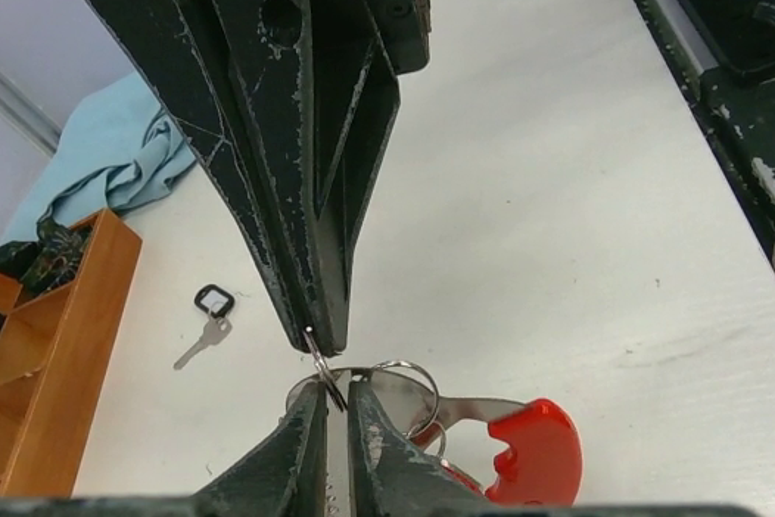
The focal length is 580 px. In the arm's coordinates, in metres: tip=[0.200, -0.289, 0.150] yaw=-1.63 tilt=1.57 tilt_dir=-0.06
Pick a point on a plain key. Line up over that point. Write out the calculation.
Plain key: pixel (201, 343)
Where the gripper would land: (336, 393)
Offset right in the image: about -0.195 m
Offset up in the image: about 0.172 m
Image right, in the arm's axes = (cos(yaw), sin(yaw)) = (cos(-1.63), sin(-1.63)) = (-0.059, -0.998)
Image up, in the arm's axes = (-sin(yaw), cos(yaw)) = (0.998, -0.059)
Move = offset right * image right + offset up * image up = -0.195 * (-0.059, -0.998) + 0.172 * (0.998, -0.059) = (0.183, 0.184) m
New position = tip + move = (0.200, -0.289) + (0.183, 0.184) = (0.383, -0.105) m
Length of the move = sqrt(0.183^2 + 0.184^2) = 0.260 m
Lined up to begin with (within 0.02 m)? 0.260 >= 0.02, so no
